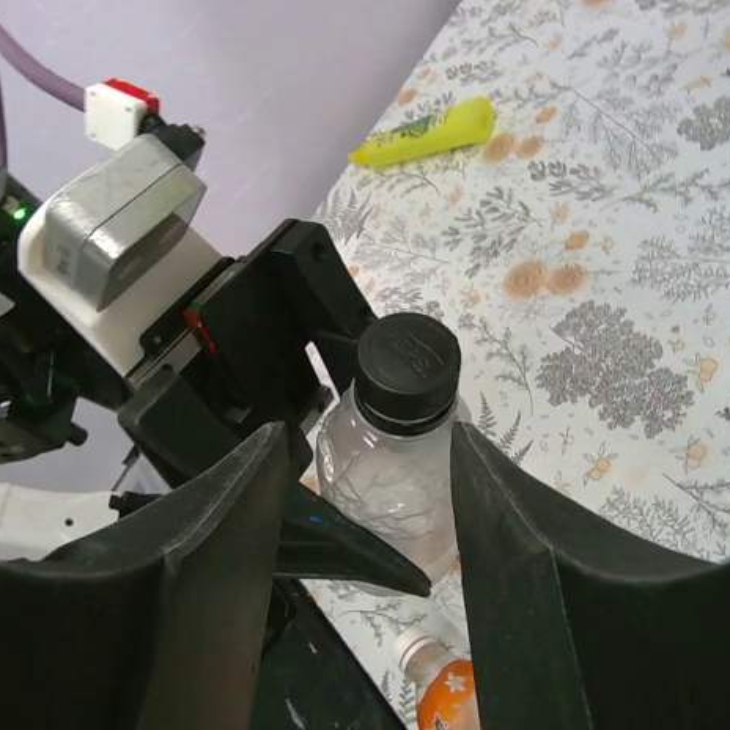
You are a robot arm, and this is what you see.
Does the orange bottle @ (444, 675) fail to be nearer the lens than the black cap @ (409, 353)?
yes
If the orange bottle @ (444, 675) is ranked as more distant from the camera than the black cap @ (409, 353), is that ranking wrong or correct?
correct
